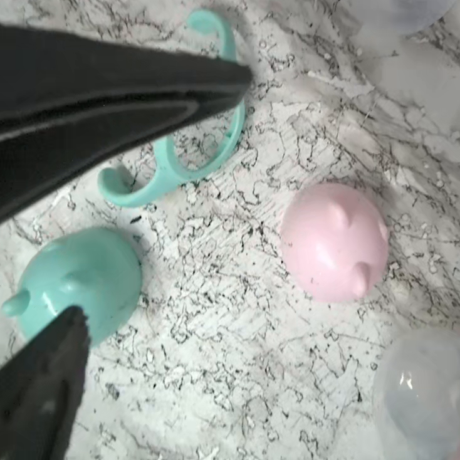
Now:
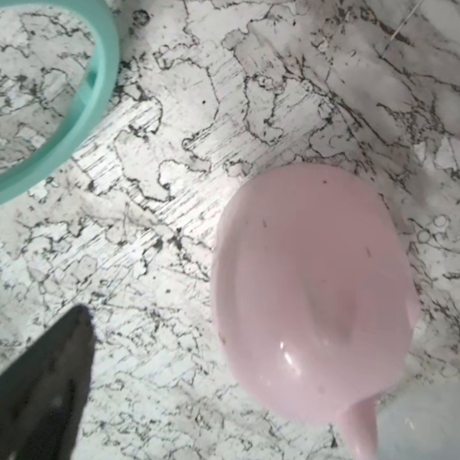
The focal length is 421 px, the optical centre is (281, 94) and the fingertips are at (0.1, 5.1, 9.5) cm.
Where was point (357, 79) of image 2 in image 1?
[351, 137]
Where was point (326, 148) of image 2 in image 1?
[339, 173]
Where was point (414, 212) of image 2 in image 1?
[389, 212]
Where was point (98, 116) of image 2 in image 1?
[228, 155]
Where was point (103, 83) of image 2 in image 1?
[234, 136]
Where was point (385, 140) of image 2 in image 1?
[368, 169]
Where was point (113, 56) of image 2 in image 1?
[241, 121]
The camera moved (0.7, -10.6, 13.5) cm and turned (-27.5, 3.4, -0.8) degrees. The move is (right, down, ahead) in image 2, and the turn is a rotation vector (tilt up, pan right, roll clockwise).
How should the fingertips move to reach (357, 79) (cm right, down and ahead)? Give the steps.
In image 1: (351, 137)
Lens distortion: small
With the camera's turn undone = (351, 137) rotated by (27.5, -3.4, 0.8) degrees = (330, -72)
Parallax in y = -72 - 79 = -151 px
Pixels from centre = -72 - 94 = -166 px
Depth = (focal length · move down - pixels from centre · move ahead) / parallax = (421 · (-10.6) - (-166) · 13.5) / (-151) = (-4462.6 - (-2241)) / (-151) = -2221.6 / (-151) = 14.7 cm
Right of the camera = (x - centre x) · depth / focal length = (357 - 281) · 14.7 / 421 = 2.7 cm
Down from the camera = (y - centre y) · depth / focal length = (79 - 94) · 14.7 / 421 = -0.5 cm
From the fingertips = (right, down, depth) - fingertips = (2.7, -0.5, 14.7) - (0.1, 5.1, 9.5) = (2.6, -5.6, 5.2) cm
Would the fingertips close on that exact spot? no
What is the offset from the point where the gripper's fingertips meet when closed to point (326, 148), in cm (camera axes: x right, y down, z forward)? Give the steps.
In image 1: (339, 173)
Lens distortion: small
With the camera's turn undone = (339, 173) rotated by (27.5, -3.4, 0.8) degrees = (315, -33)
Parallax in y = -33 - 148 = -181 px
Pixels from centre = -33 - 94 = -127 px
Depth = (focal length · move down - pixels from centre · move ahead) / parallax = (421 · (-10.6) - (-127) · 13.5) / (-181) = (-4462.6 - (-1714.5)) / (-181) = -2748.1 / (-181) = 15.2 cm
Right of the camera ≈ 1.7 cm
Down from the camera ≈ 1.8 cm
From the fingertips = (right, down, depth) - fingertips = (1.7, 1.8, 15.2) - (0.1, 5.1, 9.5) = (1.6, -3.3, 5.7) cm
Would the fingertips close on that exact spot? no
